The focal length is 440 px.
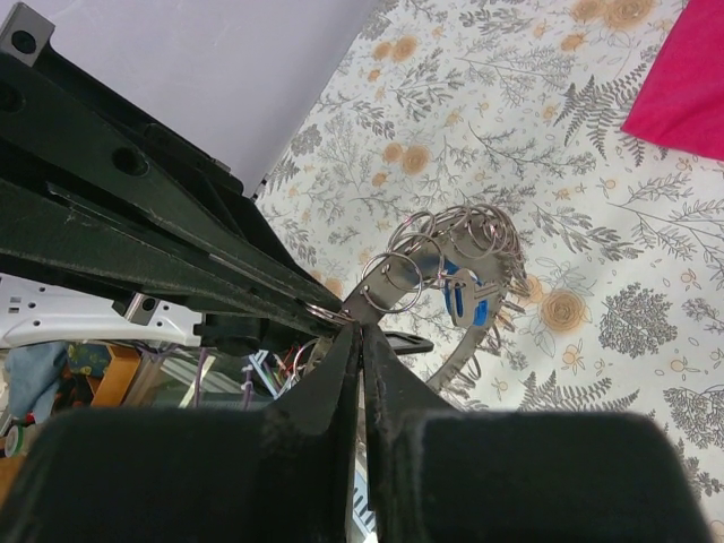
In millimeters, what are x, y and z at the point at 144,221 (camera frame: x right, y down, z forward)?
(-71, -18, 141)

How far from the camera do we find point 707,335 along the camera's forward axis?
34.1cm

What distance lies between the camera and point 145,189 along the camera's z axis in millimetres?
135

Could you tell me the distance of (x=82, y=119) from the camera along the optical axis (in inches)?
4.99

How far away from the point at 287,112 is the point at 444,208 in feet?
1.310

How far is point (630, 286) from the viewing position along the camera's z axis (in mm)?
381

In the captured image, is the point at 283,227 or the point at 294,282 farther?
the point at 283,227

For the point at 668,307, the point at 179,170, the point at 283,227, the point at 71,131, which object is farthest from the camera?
the point at 283,227

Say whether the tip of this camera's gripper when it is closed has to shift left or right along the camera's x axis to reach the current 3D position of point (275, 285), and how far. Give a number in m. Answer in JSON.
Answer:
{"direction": "left", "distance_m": 0.029}

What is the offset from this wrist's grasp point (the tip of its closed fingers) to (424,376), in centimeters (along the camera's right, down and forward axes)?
(6.4, 8.9, 32.9)

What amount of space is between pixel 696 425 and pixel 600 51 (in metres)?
0.362

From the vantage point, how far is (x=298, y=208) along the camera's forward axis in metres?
0.670

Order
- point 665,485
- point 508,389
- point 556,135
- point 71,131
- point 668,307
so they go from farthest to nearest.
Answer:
point 556,135 → point 508,389 → point 668,307 → point 71,131 → point 665,485

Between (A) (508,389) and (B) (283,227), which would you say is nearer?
(A) (508,389)

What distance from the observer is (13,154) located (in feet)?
0.401

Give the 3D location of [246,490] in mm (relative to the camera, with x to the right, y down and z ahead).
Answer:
(-8, 15, 30)

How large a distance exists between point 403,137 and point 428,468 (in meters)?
0.582

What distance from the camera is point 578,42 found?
46.3 centimetres

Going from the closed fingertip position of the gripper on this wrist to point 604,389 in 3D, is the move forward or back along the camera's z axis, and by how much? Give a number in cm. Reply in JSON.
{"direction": "forward", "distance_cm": 22.5}

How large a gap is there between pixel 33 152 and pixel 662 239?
0.429 m

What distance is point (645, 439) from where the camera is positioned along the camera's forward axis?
3.3 centimetres

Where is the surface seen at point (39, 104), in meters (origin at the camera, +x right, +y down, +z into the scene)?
(-0.090, -0.048, 0.121)

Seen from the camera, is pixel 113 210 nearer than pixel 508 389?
Yes

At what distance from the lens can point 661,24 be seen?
41.8 cm

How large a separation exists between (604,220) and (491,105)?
19.3 cm

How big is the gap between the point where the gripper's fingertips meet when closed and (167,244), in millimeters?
69

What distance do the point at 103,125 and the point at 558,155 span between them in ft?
1.399
